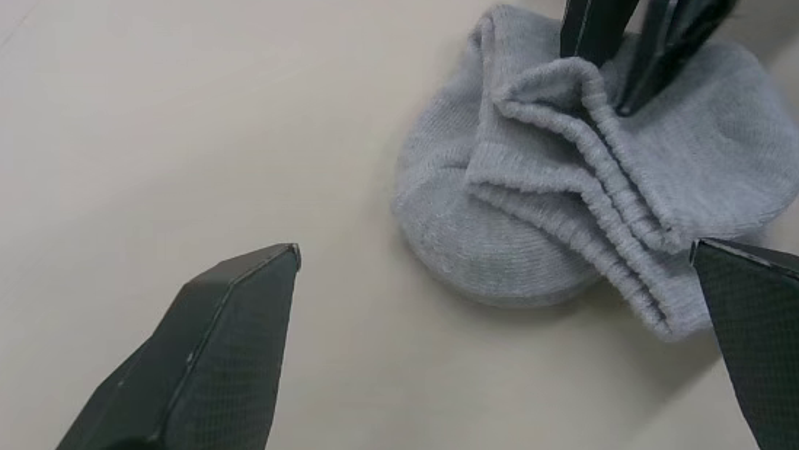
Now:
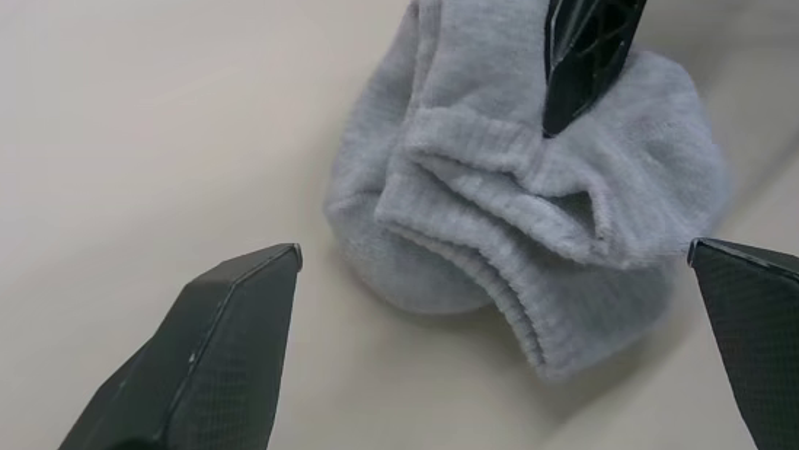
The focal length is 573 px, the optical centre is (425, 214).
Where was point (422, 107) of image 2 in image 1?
moved
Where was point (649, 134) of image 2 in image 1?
moved
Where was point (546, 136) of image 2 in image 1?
moved
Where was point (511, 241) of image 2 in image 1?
moved
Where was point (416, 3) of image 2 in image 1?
moved
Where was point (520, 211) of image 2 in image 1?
moved
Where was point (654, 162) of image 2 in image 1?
moved
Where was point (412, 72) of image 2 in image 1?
moved
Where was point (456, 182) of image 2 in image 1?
moved
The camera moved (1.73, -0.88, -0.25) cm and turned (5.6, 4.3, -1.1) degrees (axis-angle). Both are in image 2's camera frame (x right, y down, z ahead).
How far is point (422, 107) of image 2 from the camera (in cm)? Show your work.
In image 1: it moved, so can't triangulate
Estimated depth ≈ 15.1 cm
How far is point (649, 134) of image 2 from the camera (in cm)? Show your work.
In image 1: it moved, so can't triangulate
Estimated depth ≈ 15.2 cm
